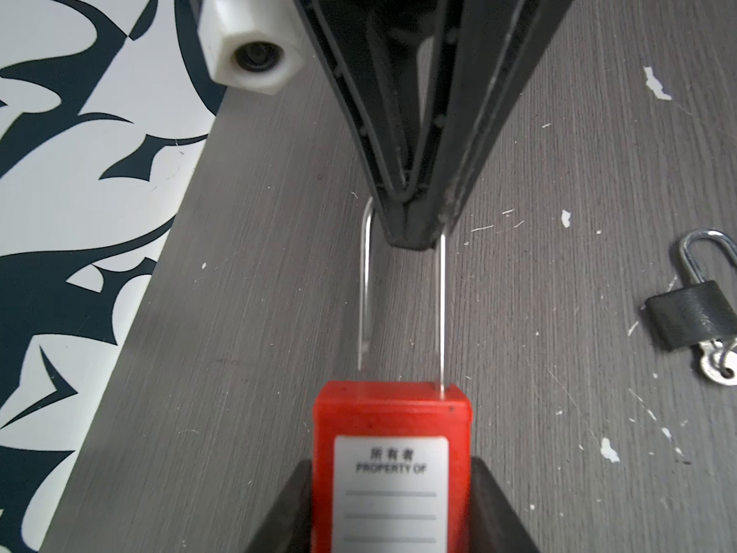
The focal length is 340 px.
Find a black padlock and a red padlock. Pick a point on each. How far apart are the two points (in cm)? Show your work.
Black padlock: pixel (695, 313), depth ≈ 17.5 cm
Red padlock: pixel (391, 412), depth ≈ 8.1 cm
Offset across the image ≈ 15.9 cm
Depth offset = 17.5 − 8.1 = 9.4 cm
Straight-line distance = √(offset across the image² + depth offset²) = √(15.9² + 9.4²) = 18.5 cm
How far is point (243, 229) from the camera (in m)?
0.40
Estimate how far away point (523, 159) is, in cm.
26.7
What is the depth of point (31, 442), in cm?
38.6
